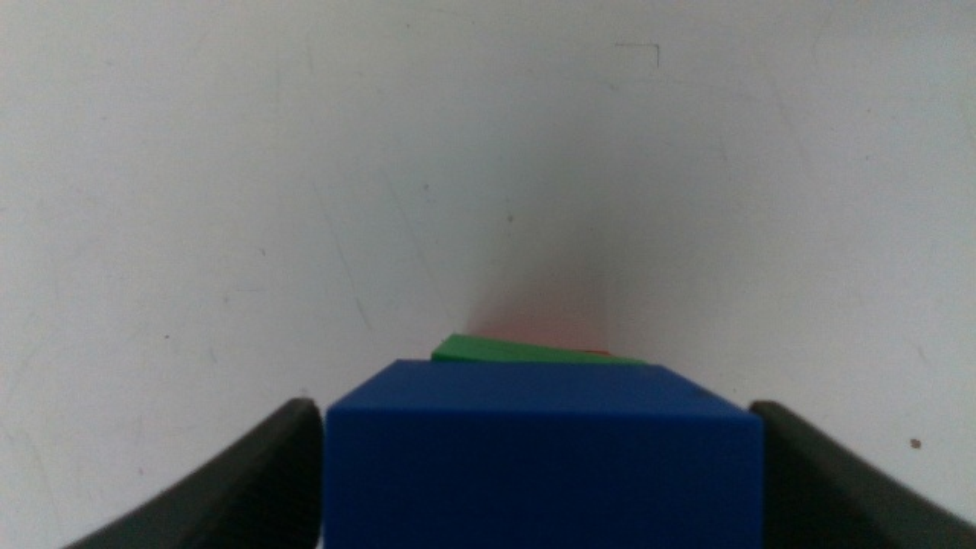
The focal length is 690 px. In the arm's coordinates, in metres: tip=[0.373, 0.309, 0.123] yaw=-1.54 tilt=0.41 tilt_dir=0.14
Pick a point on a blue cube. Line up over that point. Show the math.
Blue cube: pixel (542, 458)
Spot straight below the gripper: (526, 457)
Offset right in the picture: about 0.002 m
Offset up in the picture: about 0.003 m
Picture right, in the arm's axes = (cos(yaw), sin(yaw)) = (cos(-1.54), sin(-1.54)) = (0.031, -1.000)
Picture up, in the arm's axes = (-sin(yaw), cos(yaw)) = (1.000, 0.031)
Move = offset right * picture right + offset up * picture up = 0.002 * (0.031, -1.000) + 0.003 * (1.000, 0.031) = (0.003, -0.002) m
Goal = tip + move = (0.373, 0.309) + (0.003, -0.002) = (0.376, 0.307) m
Distance to move = sqrt(0.003^2 + (-0.002)^2) = 0.004 m
Lined up to begin with (within 0.02 m)? 0.004 < 0.02, so yes
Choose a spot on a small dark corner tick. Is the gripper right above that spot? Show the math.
Small dark corner tick: pixel (658, 46)
Spot straight below the gripper: (526, 457)
Offset right in the picture: about 0.046 m
Offset up in the picture: about 0.117 m
Picture right, in the arm's axes = (cos(yaw), sin(yaw)) = (cos(-1.54), sin(-1.54)) = (0.031, -1.000)
Picture up, in the arm's axes = (-sin(yaw), cos(yaw)) = (1.000, 0.031)
Move = offset right * picture right + offset up * picture up = 0.046 * (0.031, -1.000) + 0.117 * (1.000, 0.031) = (0.118, -0.042) m
Goal = tip + move = (0.373, 0.309) + (0.118, -0.042) = (0.491, 0.267) m
Distance to move = sqrt(0.118^2 + (-0.042)^2) = 0.125 m
Lined up (within 0.02 m)? 0.125 >= 0.02, so no
